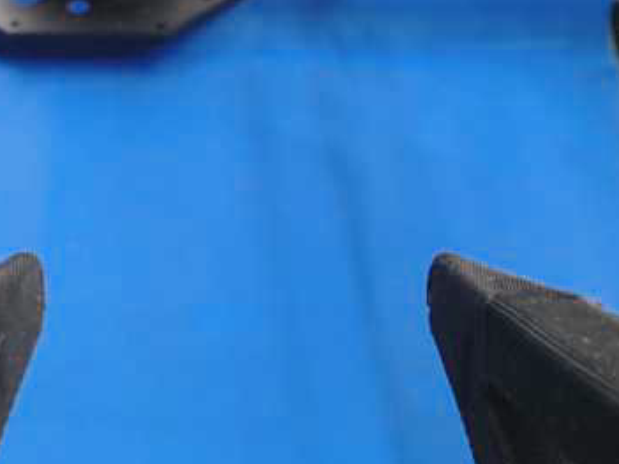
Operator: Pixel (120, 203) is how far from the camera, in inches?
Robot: 21.1 in
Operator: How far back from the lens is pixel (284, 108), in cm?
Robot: 59.5 cm
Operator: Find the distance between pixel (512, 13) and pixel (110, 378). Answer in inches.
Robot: 13.1 in
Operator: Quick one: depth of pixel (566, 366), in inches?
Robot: 4.5 in
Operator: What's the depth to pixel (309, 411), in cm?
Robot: 46.9 cm
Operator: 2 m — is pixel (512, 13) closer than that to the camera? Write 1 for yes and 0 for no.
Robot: 1
